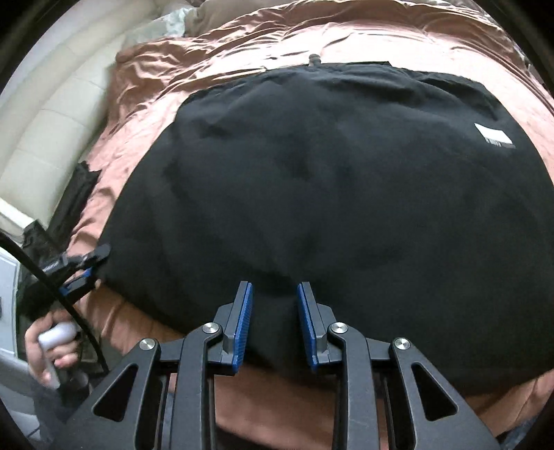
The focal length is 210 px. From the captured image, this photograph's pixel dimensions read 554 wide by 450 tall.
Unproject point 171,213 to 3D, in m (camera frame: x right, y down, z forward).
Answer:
(-0.081, -0.014, 0.165)

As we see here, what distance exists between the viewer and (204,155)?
0.576ft

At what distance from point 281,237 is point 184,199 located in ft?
0.287

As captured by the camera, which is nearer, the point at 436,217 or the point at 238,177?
the point at 436,217

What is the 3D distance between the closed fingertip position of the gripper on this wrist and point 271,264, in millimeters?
16

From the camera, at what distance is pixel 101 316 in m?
0.177

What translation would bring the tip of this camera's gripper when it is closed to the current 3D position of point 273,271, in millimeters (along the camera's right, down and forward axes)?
(0, -11, 3)

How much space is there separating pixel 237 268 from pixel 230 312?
47mm

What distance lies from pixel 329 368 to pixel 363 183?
115mm

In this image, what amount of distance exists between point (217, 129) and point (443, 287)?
220 millimetres

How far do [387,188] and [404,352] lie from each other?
10.6 centimetres

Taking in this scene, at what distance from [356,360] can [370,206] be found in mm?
99

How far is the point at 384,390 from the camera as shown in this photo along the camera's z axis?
5.7 cm

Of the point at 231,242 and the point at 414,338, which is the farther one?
the point at 231,242

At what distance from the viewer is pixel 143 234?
169 millimetres

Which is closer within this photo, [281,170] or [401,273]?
[401,273]

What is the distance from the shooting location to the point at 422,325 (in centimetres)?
9.6

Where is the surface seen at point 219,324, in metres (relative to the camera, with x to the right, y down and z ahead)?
(-0.021, 0.038, 0.081)

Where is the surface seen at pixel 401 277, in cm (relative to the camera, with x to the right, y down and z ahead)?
(7.8, 2.8, 11.1)

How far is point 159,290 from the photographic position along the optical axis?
14.5cm

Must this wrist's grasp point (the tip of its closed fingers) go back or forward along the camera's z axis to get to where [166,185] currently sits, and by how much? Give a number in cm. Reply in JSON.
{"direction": "forward", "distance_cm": 4.9}

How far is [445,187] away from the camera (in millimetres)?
118

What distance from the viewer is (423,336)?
0.093 meters

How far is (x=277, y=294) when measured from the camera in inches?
5.02

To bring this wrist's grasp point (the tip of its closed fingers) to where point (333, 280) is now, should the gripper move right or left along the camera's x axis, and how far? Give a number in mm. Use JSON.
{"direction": "right", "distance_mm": 36}
